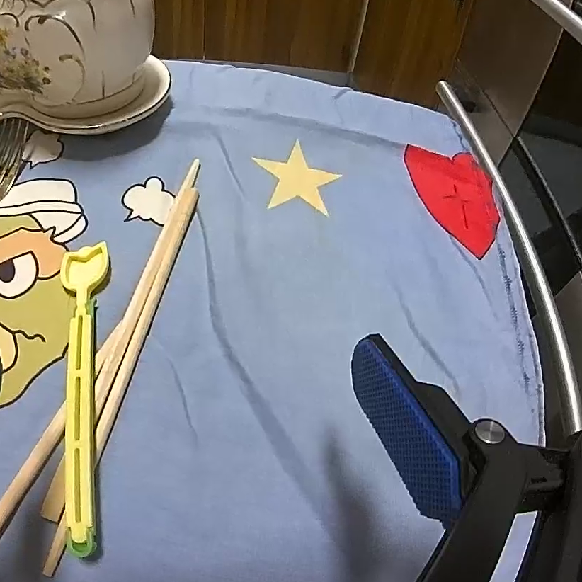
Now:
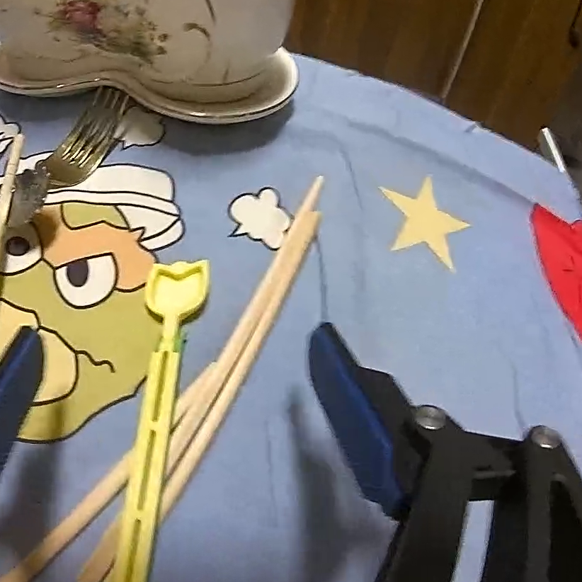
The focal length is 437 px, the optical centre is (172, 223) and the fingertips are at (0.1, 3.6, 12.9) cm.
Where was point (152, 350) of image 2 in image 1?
[70, 317]
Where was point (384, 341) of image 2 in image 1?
[267, 283]
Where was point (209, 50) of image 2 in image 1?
[83, 74]
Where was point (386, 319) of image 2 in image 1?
[268, 266]
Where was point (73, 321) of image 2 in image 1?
[8, 309]
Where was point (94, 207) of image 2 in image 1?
[13, 218]
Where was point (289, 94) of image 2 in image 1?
[163, 96]
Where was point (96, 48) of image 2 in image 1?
out of view
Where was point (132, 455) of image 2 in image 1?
[66, 401]
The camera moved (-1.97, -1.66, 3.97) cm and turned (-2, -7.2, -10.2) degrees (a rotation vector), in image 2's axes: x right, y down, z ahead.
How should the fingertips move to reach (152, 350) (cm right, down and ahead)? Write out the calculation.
Same point in image 1: (70, 317)
Lens distortion: small
Without the rotation = (70, 317) rotated by (2, 7.2, 10.2) degrees = (114, 285)
Parallax in y = 285 − 350 = -65 px
Pixels from centre = 285 − 223 = 62 px
Depth = (focal length × move down − pixels from centre × move ahead) ÷ parallax = (437 × (-1.66) − 62 × 3.97) ÷ (-65) = (-725.42 − 246.14) ÷ (-65) = -971.56 ÷ (-65) = 14.9 cm
Right of the camera ≈ -0.7 cm
Down from the camera ≈ 4.5 cm
Offset = (right, down, depth) − fingertips = (-0.7, 4.5, 14.9) − (0.1, 3.6, 12.9) = (-0.8, 0.9, 2.0) cm
Between the fingers? no
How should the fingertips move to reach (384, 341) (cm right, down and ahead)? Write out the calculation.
Same point in image 1: (267, 283)
Lens distortion: too large to triangulate
Depth by eye ≈ 15.3 cm
Right of the camera ≈ 8.3 cm
Down from the camera ≈ 4.7 cm
Offset = (right, down, depth) − fingertips = (8.3, 4.7, 15.3) − (0.1, 3.6, 12.9) = (8.2, 1.1, 2.4) cm
Between the fingers? no
